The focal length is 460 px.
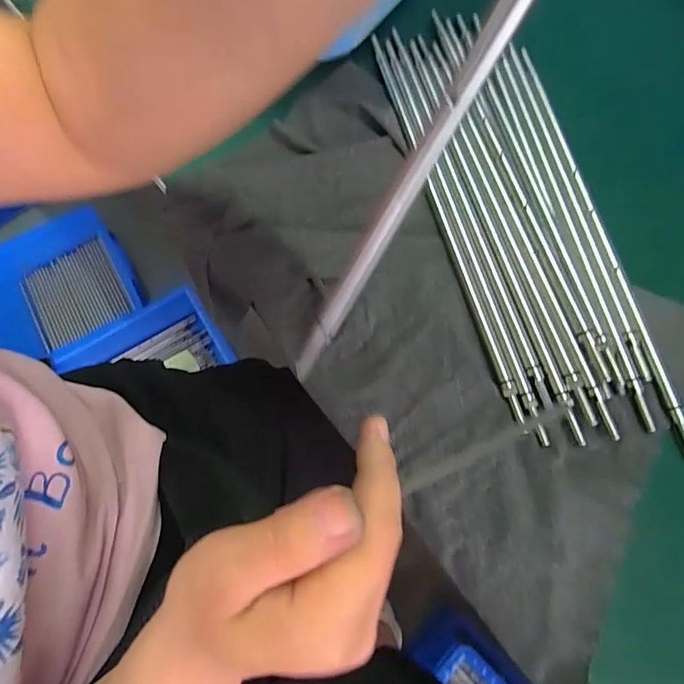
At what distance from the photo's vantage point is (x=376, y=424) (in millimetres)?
180

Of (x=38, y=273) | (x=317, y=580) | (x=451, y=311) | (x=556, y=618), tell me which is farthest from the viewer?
(x=38, y=273)

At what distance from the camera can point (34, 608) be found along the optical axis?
247 millimetres

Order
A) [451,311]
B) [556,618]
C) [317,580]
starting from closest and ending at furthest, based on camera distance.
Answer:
[317,580]
[556,618]
[451,311]

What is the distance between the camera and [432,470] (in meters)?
0.232

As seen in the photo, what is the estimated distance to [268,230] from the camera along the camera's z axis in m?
0.272

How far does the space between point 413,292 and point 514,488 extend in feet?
0.375

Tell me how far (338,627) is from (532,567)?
0.362ft

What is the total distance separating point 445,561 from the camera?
0.225 m

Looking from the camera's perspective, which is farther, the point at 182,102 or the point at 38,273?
the point at 38,273

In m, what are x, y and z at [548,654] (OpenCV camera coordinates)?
(0.091, 0.138, 0.205)

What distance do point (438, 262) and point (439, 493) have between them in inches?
5.04

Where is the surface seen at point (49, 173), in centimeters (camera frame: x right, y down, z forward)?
(-13.0, -7.5, 20.5)

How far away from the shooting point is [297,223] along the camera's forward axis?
0.274m

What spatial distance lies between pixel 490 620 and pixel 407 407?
104 millimetres

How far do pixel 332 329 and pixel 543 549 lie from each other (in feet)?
0.489

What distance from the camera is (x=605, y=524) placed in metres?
0.221

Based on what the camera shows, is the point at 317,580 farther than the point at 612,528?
No

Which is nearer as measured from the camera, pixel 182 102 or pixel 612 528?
pixel 182 102

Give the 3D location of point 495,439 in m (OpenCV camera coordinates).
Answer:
(0.078, 0.050, 0.235)

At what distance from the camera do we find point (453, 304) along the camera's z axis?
0.259 metres

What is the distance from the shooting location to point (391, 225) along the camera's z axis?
5.35 inches

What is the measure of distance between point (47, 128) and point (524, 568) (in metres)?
0.278
